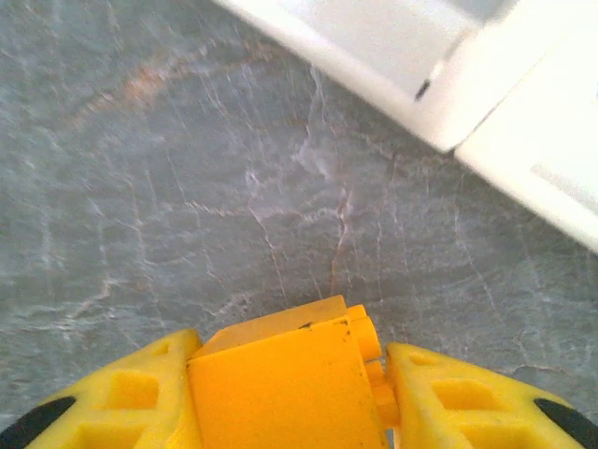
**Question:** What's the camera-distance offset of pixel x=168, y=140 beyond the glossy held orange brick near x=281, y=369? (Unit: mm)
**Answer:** 55 mm.

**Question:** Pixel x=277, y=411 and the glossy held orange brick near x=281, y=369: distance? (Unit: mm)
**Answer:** 8 mm.

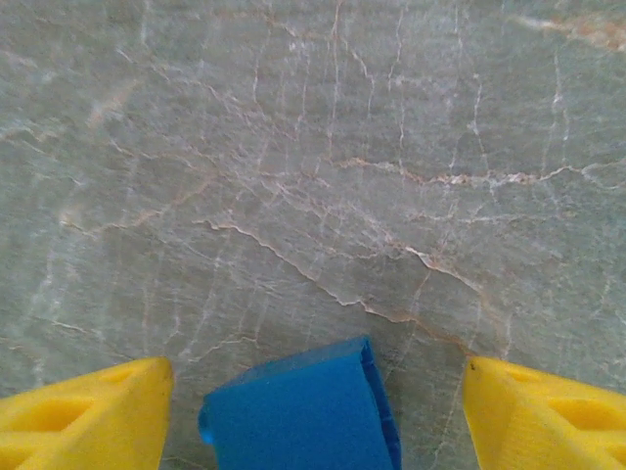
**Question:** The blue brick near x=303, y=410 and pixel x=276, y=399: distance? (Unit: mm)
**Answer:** 7 mm.

